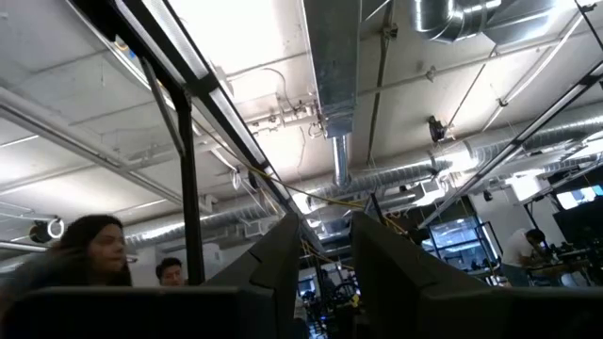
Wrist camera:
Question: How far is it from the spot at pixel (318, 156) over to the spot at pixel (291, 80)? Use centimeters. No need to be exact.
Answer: They're about 157 centimeters apart.

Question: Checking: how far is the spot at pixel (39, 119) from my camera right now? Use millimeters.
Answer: Its depth is about 2491 millimeters.

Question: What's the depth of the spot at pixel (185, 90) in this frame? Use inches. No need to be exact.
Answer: The spot at pixel (185, 90) sits about 43 inches away.

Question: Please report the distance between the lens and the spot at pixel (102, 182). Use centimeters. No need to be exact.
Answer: Looks like 351 centimeters.

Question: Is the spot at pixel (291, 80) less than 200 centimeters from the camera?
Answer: no

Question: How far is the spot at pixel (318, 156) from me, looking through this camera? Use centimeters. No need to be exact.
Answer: It's about 430 centimeters away.

